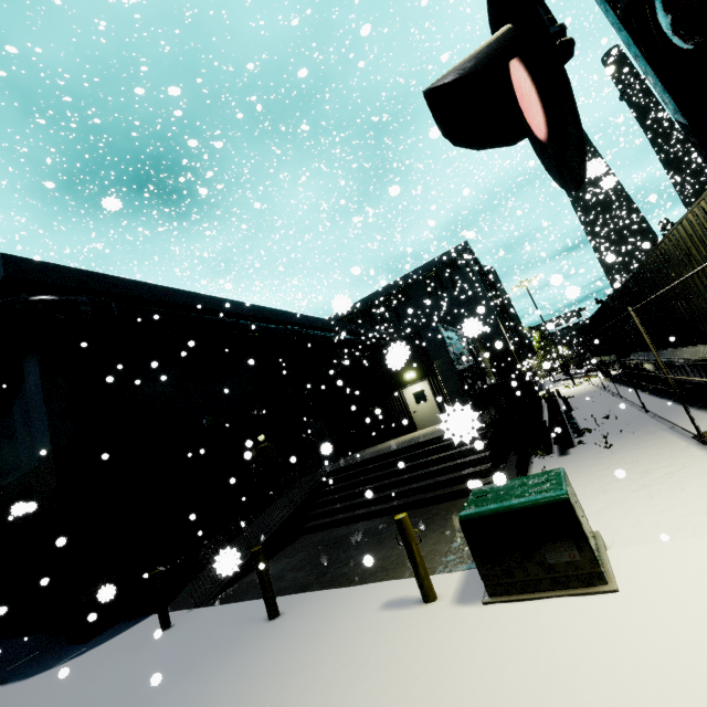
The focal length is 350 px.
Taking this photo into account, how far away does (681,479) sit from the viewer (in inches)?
242

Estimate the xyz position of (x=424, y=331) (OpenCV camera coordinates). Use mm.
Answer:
(3864, -1168, 19172)

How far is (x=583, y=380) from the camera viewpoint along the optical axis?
30.0 meters

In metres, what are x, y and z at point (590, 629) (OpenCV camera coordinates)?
(2.29, 2.66, 3.41)

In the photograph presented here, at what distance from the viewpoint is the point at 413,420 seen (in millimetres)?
19562

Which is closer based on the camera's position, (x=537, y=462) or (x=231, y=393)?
(x=537, y=462)

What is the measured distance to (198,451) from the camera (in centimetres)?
1381

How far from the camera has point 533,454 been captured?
11.8 meters

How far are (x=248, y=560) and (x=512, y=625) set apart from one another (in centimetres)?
805

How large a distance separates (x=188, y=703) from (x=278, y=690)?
147cm

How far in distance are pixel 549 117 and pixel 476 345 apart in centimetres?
3034

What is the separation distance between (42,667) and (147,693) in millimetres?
5333

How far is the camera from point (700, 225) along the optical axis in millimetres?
5914

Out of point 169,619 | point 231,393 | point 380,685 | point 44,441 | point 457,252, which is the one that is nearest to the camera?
point 380,685

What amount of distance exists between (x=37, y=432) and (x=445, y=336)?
17.3m

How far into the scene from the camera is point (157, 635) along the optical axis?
4309mm

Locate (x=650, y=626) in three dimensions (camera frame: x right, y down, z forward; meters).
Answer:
(2.68, 2.47, 3.20)

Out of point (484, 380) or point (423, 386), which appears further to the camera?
point (484, 380)

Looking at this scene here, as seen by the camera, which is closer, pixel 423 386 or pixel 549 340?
pixel 423 386

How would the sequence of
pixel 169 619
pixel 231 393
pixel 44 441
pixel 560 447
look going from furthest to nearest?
pixel 231 393 > pixel 560 447 > pixel 44 441 > pixel 169 619

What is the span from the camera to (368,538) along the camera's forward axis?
8969 millimetres

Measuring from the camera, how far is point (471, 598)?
4.63 metres

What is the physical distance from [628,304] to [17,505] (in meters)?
15.9
